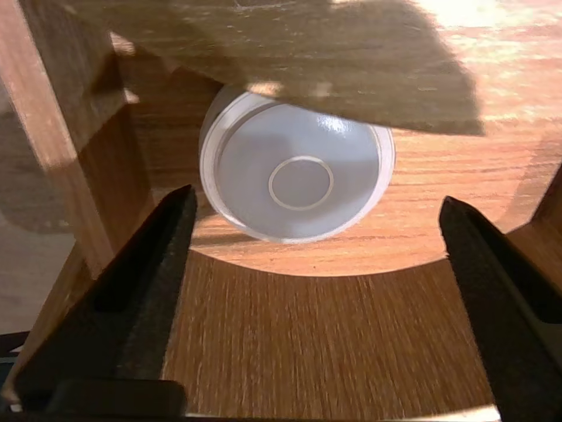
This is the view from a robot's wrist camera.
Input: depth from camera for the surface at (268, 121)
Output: 134 mm.
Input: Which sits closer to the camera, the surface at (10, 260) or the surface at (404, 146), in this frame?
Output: The surface at (404, 146).
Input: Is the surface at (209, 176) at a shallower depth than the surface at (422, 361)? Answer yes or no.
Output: Yes.
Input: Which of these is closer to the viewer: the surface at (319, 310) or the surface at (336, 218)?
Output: The surface at (336, 218).
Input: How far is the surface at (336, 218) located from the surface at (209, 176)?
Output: 55 mm.
